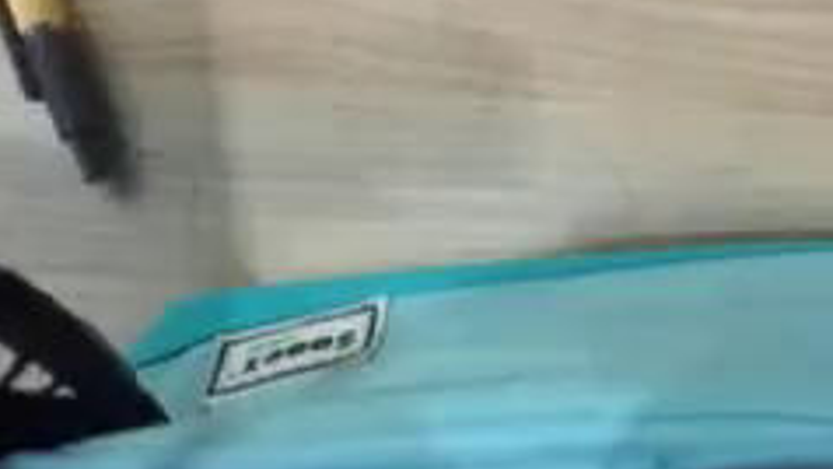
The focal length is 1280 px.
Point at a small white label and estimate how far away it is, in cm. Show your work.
Position in the image: (264, 355)
Edges: (210, 371), (382, 322)
Span in the image = sqrt((382 - 210)**2 + (371 - 322)**2) = 179 px
Physical span ~ 3.3 cm
Depth = focal length * physical span / span in the image = 1280 * 3.3 / 179 = 23.6 cm
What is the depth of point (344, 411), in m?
0.199
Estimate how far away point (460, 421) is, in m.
0.192
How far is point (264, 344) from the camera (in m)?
0.238
